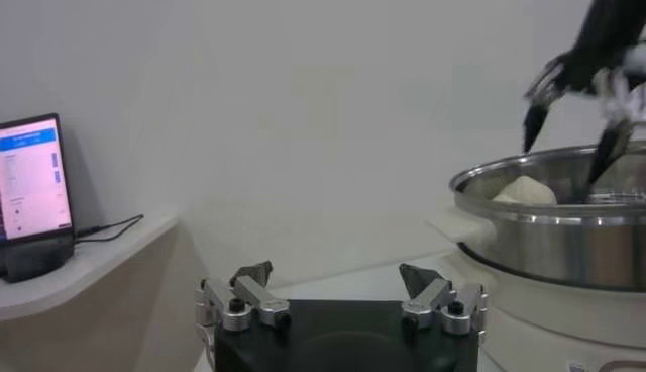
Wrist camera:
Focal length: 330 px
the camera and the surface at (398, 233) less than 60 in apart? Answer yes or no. yes
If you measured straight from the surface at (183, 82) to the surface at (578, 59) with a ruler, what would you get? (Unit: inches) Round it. My estimate is 25 in.
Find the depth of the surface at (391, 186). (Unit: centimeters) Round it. Maybe 70 cm.
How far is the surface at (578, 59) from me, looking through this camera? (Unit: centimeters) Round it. About 34 cm from the camera.
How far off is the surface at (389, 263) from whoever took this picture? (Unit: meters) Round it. I'd estimate 0.72 m.
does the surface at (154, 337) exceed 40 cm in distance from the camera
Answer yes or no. yes
